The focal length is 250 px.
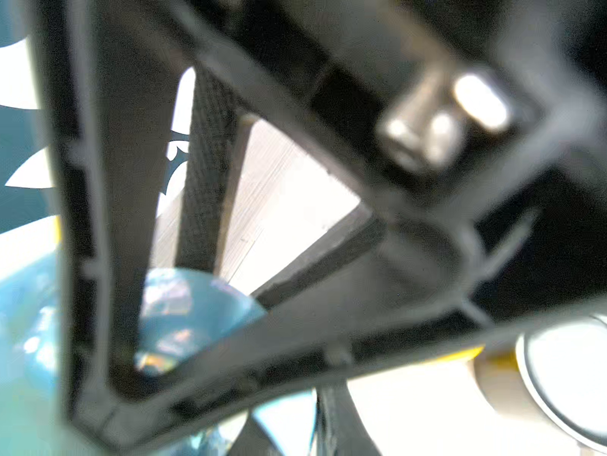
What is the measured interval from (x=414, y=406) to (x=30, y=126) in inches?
21.93

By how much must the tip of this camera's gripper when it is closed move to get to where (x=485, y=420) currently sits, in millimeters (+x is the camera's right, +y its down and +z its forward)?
(170, 120, 149)

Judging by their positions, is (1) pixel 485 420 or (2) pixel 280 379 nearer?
(2) pixel 280 379

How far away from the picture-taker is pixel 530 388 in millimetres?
174

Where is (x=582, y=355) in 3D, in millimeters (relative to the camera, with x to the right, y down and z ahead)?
(188, 80, 176)

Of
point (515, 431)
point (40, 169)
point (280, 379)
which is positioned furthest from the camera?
point (40, 169)

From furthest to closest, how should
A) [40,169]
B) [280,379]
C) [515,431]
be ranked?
[40,169]
[515,431]
[280,379]

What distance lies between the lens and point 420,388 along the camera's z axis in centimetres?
26.6

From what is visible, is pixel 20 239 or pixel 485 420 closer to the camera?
pixel 485 420

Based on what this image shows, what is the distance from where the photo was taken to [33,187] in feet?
1.145

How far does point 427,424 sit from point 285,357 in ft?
0.951

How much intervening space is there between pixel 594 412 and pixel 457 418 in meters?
0.111

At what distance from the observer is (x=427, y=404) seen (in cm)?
25.9

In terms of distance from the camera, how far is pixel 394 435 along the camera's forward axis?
10.02 inches

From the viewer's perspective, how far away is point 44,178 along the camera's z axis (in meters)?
0.356

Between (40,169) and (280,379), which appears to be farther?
(40,169)

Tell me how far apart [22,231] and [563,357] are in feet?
1.982

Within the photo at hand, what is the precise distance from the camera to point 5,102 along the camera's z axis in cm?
30.3

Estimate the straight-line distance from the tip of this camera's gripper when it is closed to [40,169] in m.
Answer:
0.462

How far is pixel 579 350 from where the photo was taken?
0.178m

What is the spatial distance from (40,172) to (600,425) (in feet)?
2.004

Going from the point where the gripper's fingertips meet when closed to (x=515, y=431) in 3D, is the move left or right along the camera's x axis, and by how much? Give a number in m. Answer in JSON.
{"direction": "right", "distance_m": 0.191}

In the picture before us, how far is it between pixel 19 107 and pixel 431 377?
1.872 feet

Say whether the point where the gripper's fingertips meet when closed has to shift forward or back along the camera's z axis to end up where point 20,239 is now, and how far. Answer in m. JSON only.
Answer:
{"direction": "forward", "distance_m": 0.260}

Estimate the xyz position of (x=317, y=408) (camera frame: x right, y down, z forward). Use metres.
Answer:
(0.004, 0.046, 0.072)

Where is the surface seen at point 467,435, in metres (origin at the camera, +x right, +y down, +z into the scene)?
(0.151, 0.178, 0.243)

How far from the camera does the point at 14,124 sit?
31.6 centimetres
